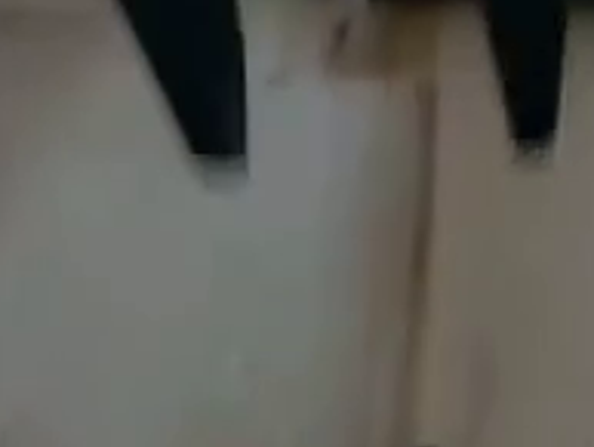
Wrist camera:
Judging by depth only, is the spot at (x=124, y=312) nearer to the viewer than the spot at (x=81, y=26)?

yes

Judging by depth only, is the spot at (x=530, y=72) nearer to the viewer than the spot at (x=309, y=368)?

yes

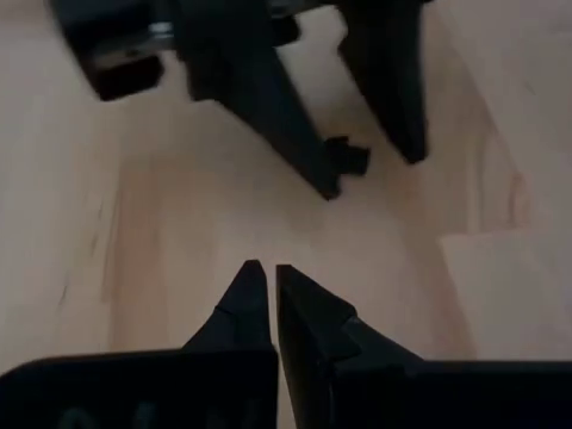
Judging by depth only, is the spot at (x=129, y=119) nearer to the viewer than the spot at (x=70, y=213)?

no

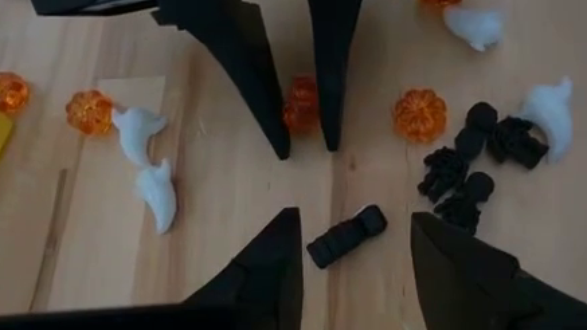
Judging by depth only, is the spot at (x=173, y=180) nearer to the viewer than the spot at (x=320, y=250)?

no

